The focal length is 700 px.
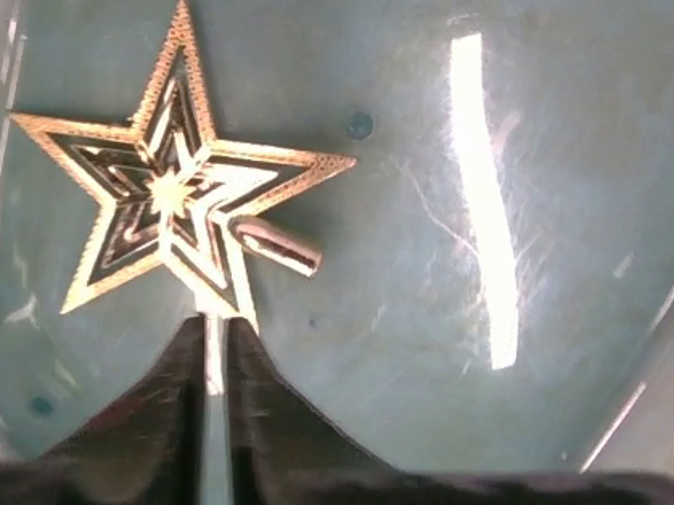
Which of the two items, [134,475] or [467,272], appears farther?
[467,272]

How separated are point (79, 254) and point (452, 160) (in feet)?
0.357

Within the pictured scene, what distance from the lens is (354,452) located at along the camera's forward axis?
84mm

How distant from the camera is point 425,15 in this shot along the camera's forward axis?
0.570ft

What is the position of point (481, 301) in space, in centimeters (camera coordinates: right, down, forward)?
(3.9, 1.3, 20.0)

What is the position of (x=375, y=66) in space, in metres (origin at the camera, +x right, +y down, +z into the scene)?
(0.009, -0.047, 0.178)

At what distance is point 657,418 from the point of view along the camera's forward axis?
0.695ft

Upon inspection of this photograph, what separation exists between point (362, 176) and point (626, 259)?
0.073 meters

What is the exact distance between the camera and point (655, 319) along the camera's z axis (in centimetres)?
20.1

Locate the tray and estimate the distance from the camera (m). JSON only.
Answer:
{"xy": [520, 7], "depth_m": 0.173}

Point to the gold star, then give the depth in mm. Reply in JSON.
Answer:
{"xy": [171, 190], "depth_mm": 187}

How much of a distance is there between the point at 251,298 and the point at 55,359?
6.8 cm

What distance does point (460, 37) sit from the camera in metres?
0.175

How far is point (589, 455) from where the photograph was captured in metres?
0.217

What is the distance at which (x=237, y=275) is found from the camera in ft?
0.643

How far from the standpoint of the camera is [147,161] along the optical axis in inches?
7.26

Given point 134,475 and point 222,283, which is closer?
point 134,475

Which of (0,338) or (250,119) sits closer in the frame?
(250,119)

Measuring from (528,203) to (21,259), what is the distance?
0.145m
